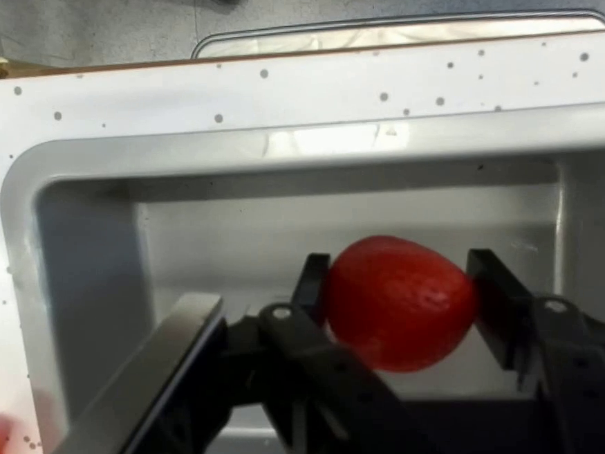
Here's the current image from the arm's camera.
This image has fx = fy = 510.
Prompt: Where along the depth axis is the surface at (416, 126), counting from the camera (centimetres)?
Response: 17.1 centimetres.

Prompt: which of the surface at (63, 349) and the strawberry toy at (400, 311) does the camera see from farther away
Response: The surface at (63, 349).

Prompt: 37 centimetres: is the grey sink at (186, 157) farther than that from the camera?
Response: Nope.

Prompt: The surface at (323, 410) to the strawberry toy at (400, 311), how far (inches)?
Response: 2.5 inches.

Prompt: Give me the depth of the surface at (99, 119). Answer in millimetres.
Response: 193 millimetres.

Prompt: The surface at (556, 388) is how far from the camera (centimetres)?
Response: 8.2 centimetres.

